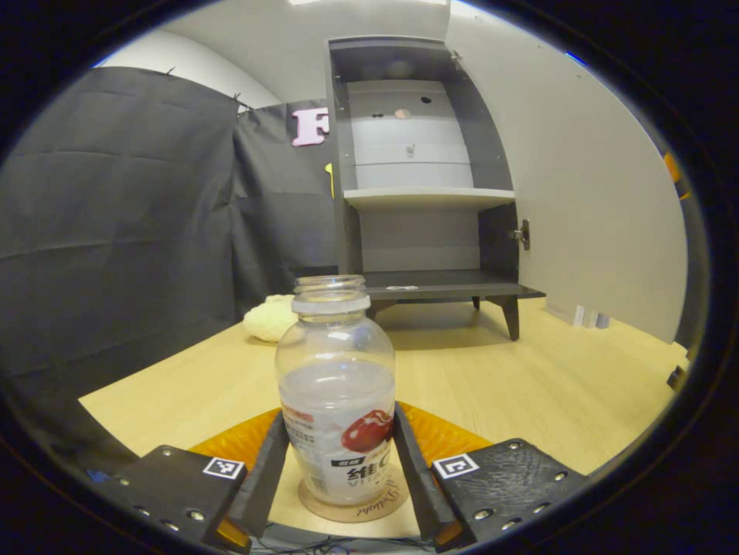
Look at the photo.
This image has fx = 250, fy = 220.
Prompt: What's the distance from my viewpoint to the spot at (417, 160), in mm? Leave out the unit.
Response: 681

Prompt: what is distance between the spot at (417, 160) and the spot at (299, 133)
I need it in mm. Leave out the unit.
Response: 894

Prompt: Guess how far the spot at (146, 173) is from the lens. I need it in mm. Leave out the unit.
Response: 584

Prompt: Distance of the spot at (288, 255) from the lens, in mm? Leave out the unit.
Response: 1114

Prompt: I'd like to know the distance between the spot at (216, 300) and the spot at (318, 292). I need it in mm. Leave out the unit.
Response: 1077

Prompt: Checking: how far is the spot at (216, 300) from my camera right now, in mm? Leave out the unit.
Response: 954

